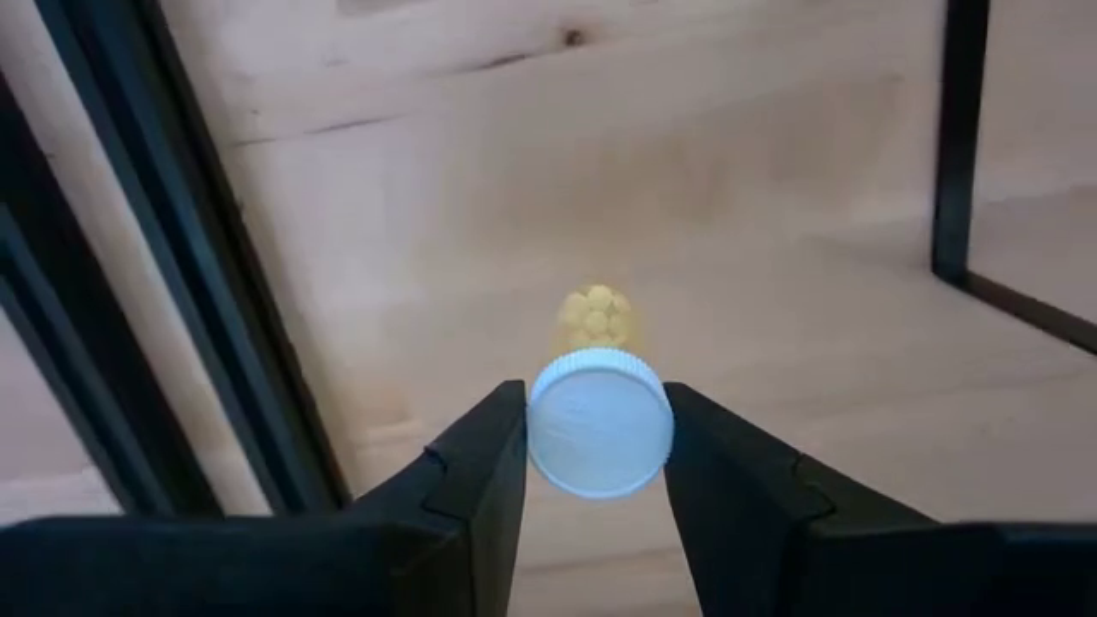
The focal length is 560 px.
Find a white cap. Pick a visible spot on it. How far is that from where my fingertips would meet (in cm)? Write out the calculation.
Where the fingertips would meet: pixel (603, 410), depth ≈ 11.0 cm
White cap: pixel (600, 419), depth ≈ 9.5 cm
Forward = object depth - fingertip depth = 9.5 - 11.0 = -1.5 cm
Right of the fingertips ≈ -0.2 cm
Down from the fingertips ≈ -0.1 cm
Distance = √(forward² + right² + down²) = √((-1.5)² + (-0.2)² + (-0.1)²) = 1.5 cm
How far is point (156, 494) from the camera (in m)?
0.20
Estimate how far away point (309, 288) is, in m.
0.18
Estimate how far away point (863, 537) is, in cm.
5.1
